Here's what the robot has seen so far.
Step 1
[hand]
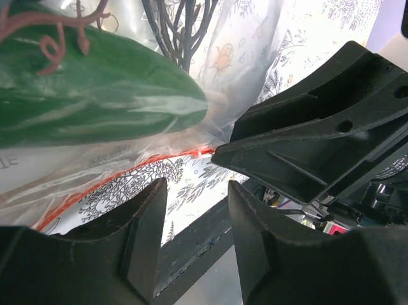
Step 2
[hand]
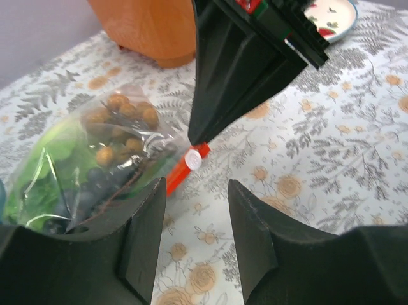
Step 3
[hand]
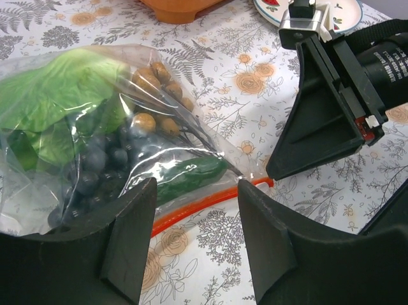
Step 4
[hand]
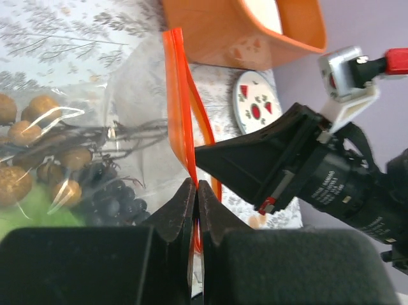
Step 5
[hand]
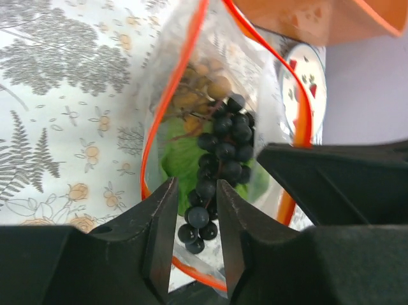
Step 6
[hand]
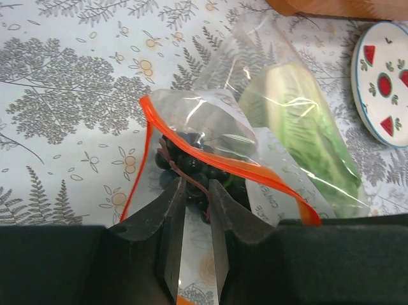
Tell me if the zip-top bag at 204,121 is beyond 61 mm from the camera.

Yes.

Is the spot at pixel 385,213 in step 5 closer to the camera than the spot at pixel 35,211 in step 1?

No.

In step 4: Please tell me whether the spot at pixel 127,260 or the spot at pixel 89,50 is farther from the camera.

spot at pixel 89,50

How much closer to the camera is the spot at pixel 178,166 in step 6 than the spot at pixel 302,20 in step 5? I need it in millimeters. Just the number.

185

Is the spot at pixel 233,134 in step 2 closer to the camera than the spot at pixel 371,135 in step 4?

Yes.

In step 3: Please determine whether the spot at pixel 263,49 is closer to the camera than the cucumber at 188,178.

No.

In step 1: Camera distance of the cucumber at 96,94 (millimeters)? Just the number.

111

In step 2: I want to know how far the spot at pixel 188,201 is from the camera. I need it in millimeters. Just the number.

316

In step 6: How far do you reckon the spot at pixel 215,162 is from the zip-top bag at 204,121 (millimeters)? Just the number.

31

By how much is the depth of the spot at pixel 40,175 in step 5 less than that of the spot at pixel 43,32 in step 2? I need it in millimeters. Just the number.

326

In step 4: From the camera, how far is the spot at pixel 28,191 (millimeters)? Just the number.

247

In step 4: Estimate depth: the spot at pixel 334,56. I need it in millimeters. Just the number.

198

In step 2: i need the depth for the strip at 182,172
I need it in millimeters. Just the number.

185

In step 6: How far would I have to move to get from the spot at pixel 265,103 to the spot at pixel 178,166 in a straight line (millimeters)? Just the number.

95

